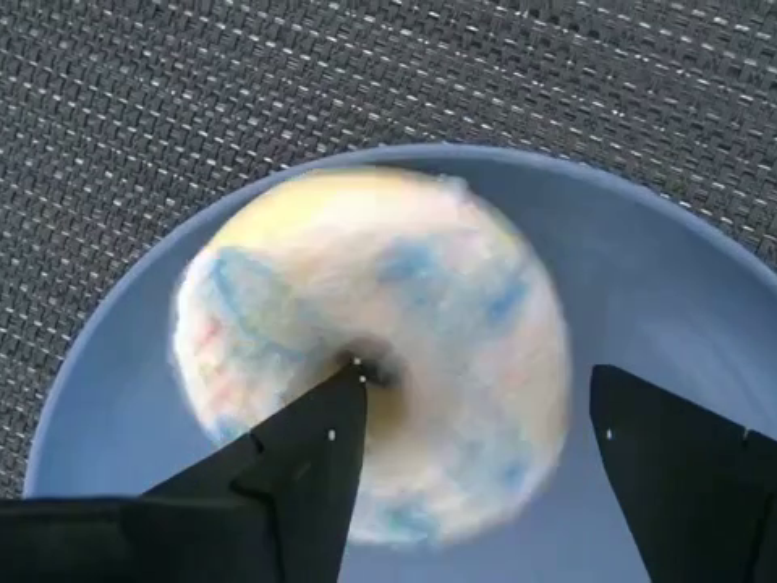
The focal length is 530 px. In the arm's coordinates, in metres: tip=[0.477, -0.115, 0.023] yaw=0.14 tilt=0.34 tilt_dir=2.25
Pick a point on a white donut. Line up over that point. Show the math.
White donut: pixel (379, 331)
Spot straight below the gripper: (480, 384)
Error right in the image ≈ -0.018 m
Error up in the image ≈ 0.013 m
Image right, in the arm's axes = (cos(yaw), sin(yaw)) = (cos(0.14), sin(0.14)) = (0.990, 0.140)
Image up, in the arm's axes = (-sin(yaw), cos(yaw)) = (-0.140, 0.990)
Move = error right · image right + error up · image up = -0.018 · (0.990, 0.140) + 0.013 · (-0.140, 0.990) = (-0.020, 0.010) m
Goal = tip + move = (0.477, -0.115) + (-0.020, 0.010) = (0.457, -0.105) m
Distance to move = √((-0.020)² + 0.010²) = 0.022 m
Lined up before moving (within 0.02 m)? 0.022 ≥ 0.02, so no
